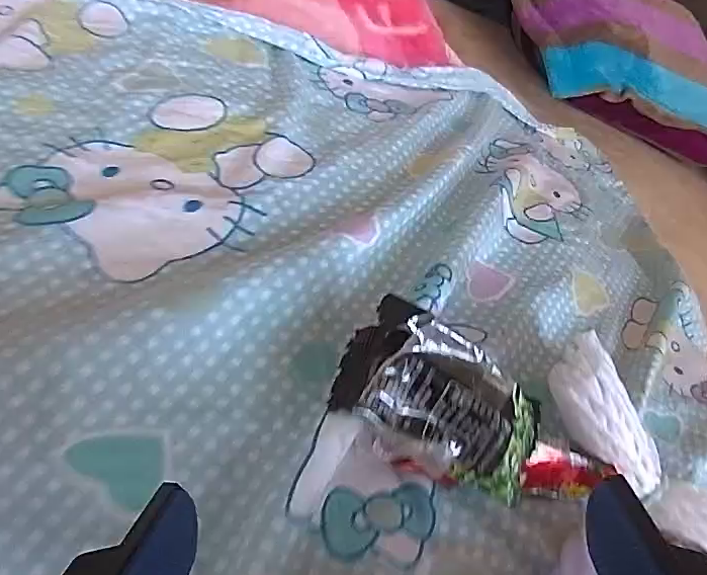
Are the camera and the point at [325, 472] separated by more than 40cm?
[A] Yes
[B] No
[B] No
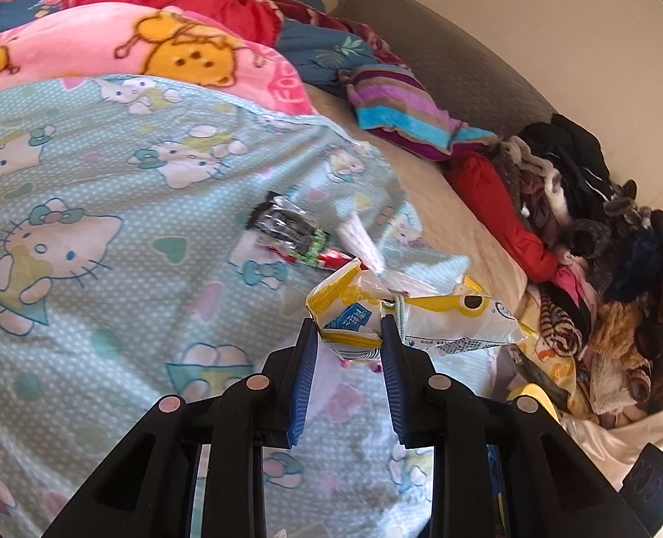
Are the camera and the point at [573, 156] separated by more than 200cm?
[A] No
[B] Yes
[A] No
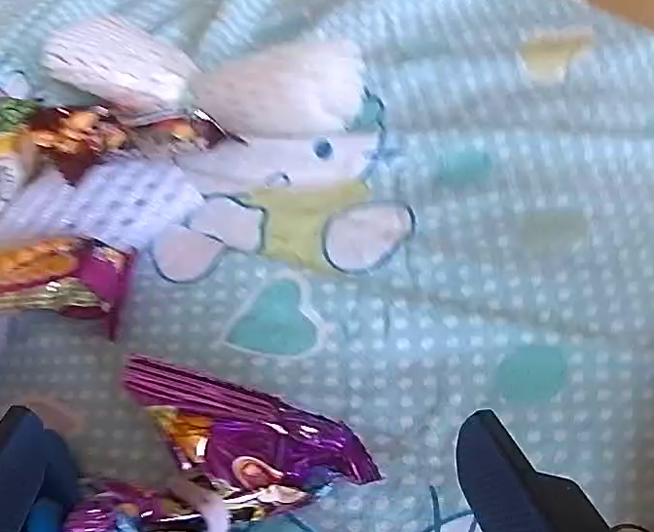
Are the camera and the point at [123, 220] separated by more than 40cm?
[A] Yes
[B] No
[B] No
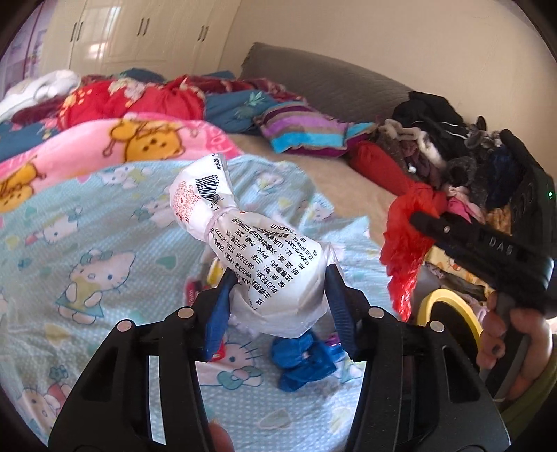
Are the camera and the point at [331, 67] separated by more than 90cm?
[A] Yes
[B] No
[A] Yes
